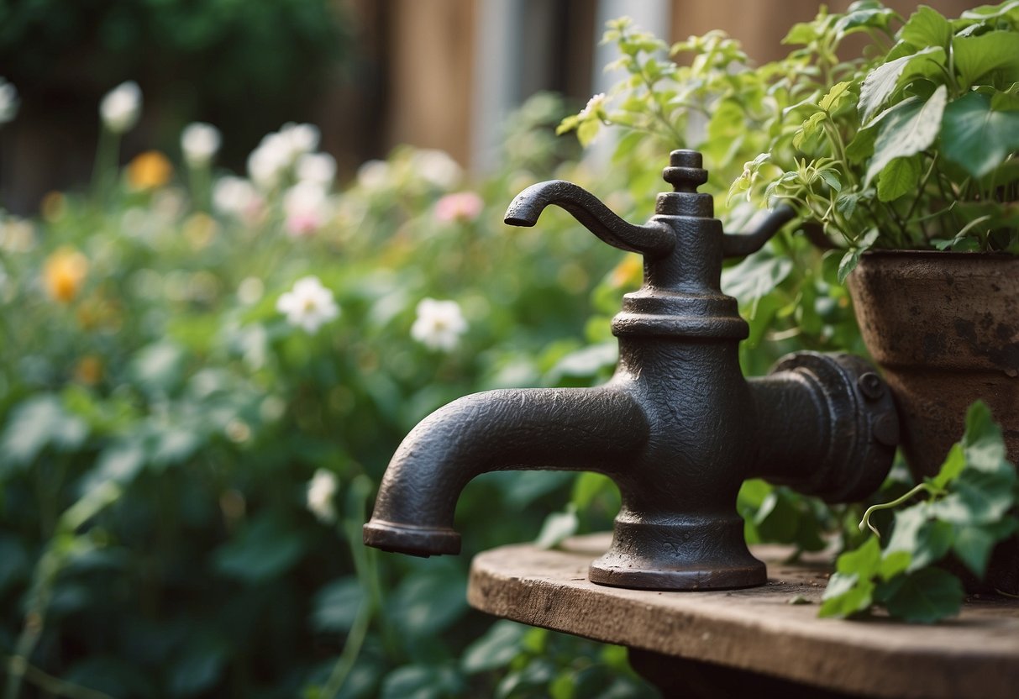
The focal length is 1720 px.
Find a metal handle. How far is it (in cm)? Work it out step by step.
Pixel: (590, 218)
Opposite edges: (517, 196), (674, 244)
Apparent size = sqrt((674 - 517)^2 + (244 - 196)^2) = 164 px
Physical size ≈ 8.9 cm
Depth = focal length * physical size / apparent size = 1720 * 8.9 / 164 = 93.3 cm
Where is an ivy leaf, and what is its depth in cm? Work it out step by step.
Pixel: (908, 130)
Opposite edges: (864, 185), (947, 91)
Apparent size = sqrt((947 - 864)^2 + (185 - 91)^2) = 125 px
Physical size ≈ 6.2 cm
Depth = focal length * physical size / apparent size = 1720 * 6.2 / 125 = 85.3 cm
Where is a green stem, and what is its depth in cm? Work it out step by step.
Pixel: (895, 504)
Opposite edges: (858, 525), (932, 485)
Apparent size = sqrt((932 - 858)^2 + (525 - 485)^2) = 84 px
Physical size ≈ 4.2 cm
Depth = focal length * physical size / apparent size = 1720 * 4.2 / 84 = 86.0 cm
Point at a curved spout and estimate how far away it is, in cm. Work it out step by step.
Pixel: (496, 449)
Opposite edges: (364, 529), (631, 398)
Apparent size = sqrt((631 - 364)^2 + (529 - 398)^2) = 297 px
Physical size ≈ 15.6 cm
Depth = focal length * physical size / apparent size = 1720 * 15.6 / 297 = 90.3 cm
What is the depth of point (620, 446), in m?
0.931
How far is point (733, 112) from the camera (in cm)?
110.4
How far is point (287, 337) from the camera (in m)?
1.663
